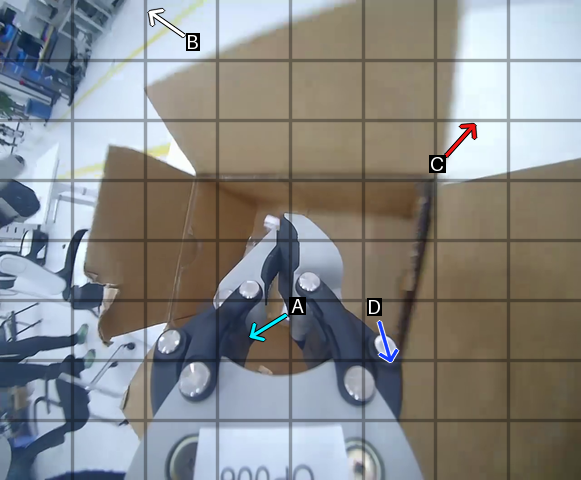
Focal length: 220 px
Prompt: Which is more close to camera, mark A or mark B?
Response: Mark A

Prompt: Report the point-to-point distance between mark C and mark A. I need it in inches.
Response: 15.4 inches

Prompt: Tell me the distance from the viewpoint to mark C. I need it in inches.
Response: 10.9 inches

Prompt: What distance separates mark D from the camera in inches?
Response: 2.5 inches

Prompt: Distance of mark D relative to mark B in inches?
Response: 153.8 inches

